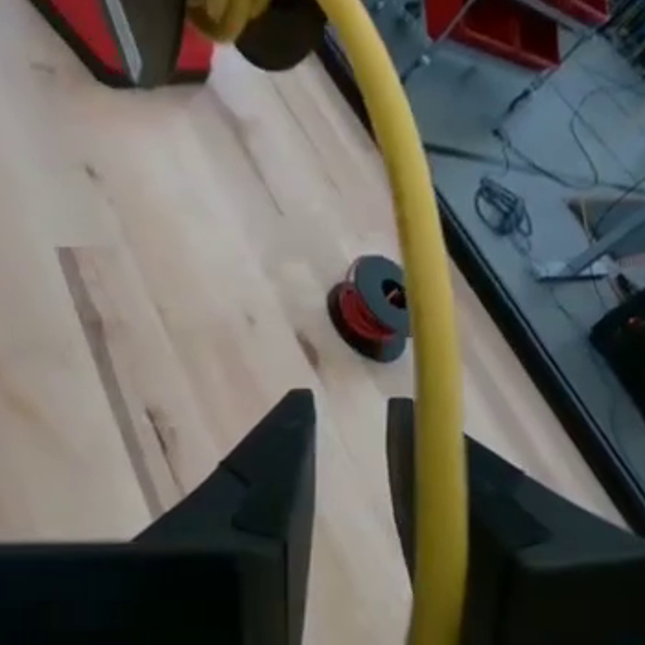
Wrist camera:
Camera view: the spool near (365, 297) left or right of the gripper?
right
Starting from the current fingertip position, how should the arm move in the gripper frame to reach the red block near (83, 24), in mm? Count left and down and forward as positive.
(161, -101, 364)
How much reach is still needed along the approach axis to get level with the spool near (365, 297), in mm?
269
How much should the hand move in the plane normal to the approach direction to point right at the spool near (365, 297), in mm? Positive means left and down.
(-32, 67)
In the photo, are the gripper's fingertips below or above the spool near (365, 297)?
below
